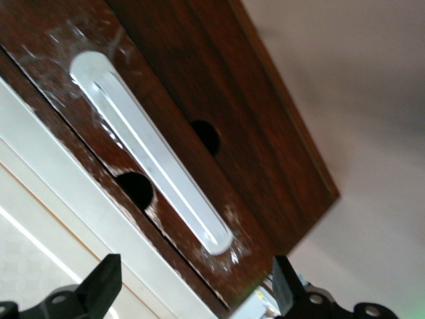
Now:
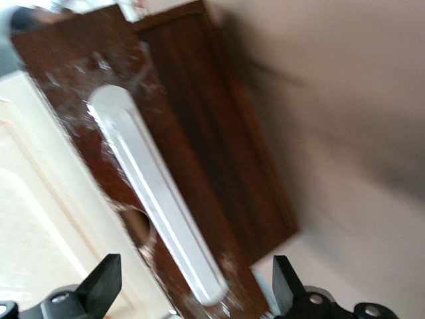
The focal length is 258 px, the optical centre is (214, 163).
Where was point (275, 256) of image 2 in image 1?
on the gripper
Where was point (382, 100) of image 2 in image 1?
out of view
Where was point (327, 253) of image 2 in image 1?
[387, 217]
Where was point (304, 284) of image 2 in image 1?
[346, 258]
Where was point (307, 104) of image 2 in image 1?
[374, 15]
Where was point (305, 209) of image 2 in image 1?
[354, 169]
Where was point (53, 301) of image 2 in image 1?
on the gripper
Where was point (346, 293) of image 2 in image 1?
[413, 260]
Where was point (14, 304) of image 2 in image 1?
on the gripper
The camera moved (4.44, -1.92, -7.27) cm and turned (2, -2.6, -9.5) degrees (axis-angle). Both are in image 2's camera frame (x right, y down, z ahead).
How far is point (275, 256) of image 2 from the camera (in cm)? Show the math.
Match in image 1: it moves with the camera, so can't triangulate
Estimated depth ≈ 14.4 cm
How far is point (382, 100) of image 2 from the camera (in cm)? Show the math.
Match in image 1: out of view, so can't triangulate
Estimated depth ≈ 17.8 cm
